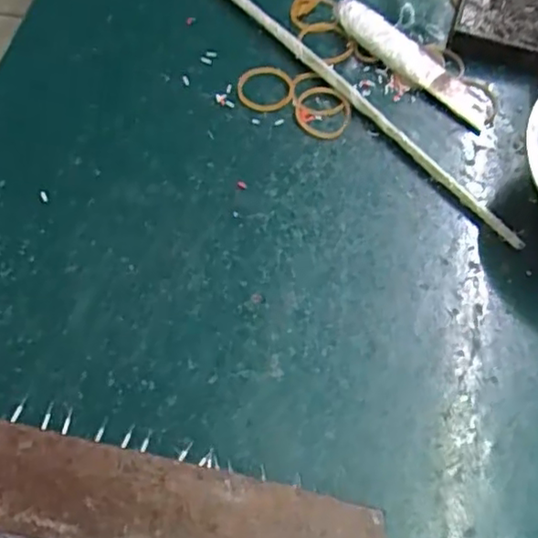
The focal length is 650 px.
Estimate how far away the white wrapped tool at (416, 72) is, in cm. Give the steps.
Edges: (336, 5), (490, 121)
True span across the line of sight: about 10.1 cm
Span in the image = sqrt((490 - 336)^2 + (121 - 5)^2) = 193 px
Depth = focal length * true span / span in the image = 650 * 10.1 / 193 = 34.0 cm
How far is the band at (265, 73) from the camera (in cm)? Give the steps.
Edges: (236, 89), (293, 89)
True span across the line of sight: about 2.9 cm
Span in the image = 293 - 236 = 57 px
Depth = focal length * true span / span in the image = 650 * 2.9 / 57 = 33.1 cm
